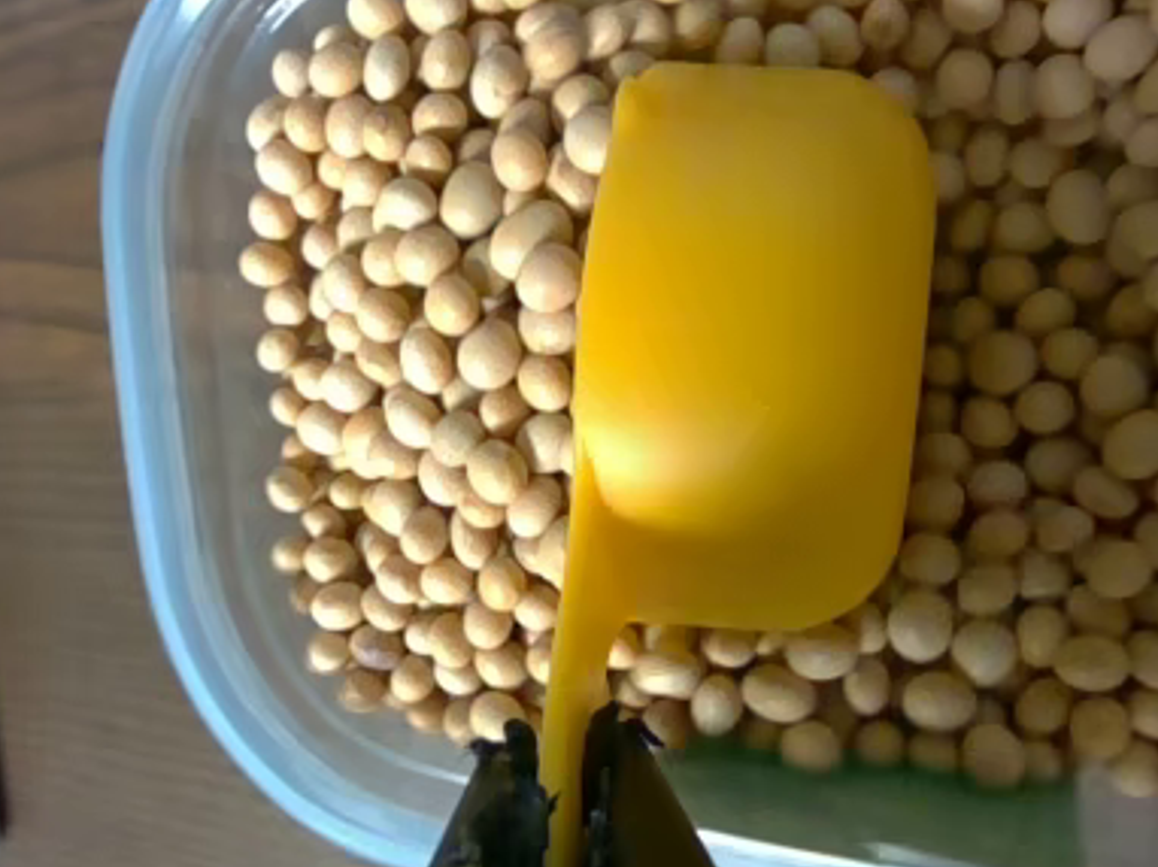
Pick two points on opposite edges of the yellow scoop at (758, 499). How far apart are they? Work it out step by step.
Physical size ≈ 3.3 cm
Endpoints: (573, 484), (902, 512)
Size in the image = √((902 − 573)² + (512 − 484)²) = 330 px
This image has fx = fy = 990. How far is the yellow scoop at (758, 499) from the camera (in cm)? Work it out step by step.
Depth = focal length × physical size / size in the image = 990 × 3.3 / 330 = 9.9 cm
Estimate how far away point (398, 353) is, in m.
0.125
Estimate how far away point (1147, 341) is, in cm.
10.1
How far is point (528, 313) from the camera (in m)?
0.115
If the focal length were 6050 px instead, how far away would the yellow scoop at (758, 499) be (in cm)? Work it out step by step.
Depth = focal length × physical size / size in the image = 6050 × 3.3 / 330 = 60.5 cm
